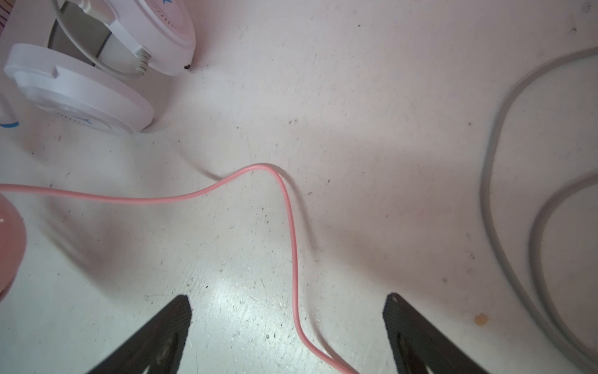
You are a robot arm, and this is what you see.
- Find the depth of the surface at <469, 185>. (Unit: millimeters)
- 142mm.
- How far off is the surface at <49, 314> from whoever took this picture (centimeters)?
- 24.7cm.
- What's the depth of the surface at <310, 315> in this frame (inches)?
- 6.3in.
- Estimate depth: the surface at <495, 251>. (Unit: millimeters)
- 132mm.
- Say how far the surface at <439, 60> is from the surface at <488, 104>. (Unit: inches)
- 1.8in.
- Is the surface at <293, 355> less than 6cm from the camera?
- No.
